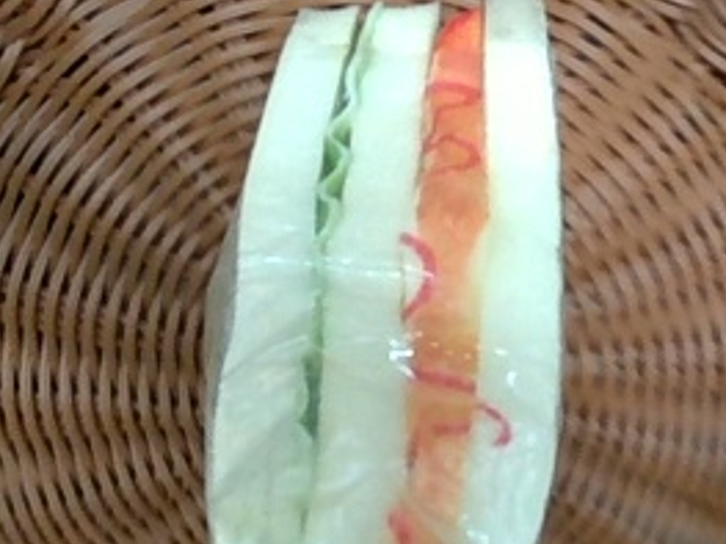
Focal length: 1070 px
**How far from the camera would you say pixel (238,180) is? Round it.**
approximately 10 inches

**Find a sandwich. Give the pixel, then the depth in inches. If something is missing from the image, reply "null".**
(387,404), 6 inches

